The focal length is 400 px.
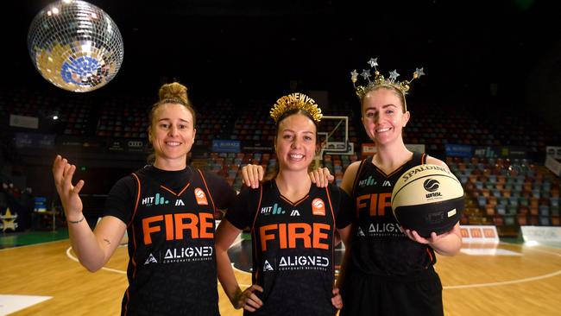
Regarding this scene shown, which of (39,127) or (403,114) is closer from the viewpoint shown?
(403,114)

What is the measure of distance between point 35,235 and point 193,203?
30.1 ft

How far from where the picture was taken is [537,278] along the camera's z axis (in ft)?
17.4

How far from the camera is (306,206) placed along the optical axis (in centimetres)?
180

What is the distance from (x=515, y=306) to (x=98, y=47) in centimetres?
429

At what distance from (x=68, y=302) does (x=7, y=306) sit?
1.65 feet

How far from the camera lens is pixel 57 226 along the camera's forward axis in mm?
10977

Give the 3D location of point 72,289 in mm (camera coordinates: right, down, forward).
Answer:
(-2299, 1452, 4395)

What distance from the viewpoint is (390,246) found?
5.82ft

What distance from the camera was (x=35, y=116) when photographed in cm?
1305

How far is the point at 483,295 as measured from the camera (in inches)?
170

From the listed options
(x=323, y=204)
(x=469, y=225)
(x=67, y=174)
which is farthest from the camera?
(x=469, y=225)

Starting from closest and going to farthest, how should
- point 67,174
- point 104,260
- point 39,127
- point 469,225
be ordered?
point 67,174 < point 104,260 < point 469,225 < point 39,127

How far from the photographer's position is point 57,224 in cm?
1108

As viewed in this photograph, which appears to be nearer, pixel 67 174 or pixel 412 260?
pixel 67 174

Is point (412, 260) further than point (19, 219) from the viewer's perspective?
No

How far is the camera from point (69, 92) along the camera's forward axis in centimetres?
1653

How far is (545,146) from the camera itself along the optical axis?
1398 cm

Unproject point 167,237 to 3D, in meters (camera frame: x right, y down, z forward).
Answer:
(-0.47, 0.33, 1.66)

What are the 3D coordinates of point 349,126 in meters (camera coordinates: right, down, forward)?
(2.68, -1.22, 15.37)

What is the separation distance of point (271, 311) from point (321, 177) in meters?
0.63

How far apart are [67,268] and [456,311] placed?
4987 mm
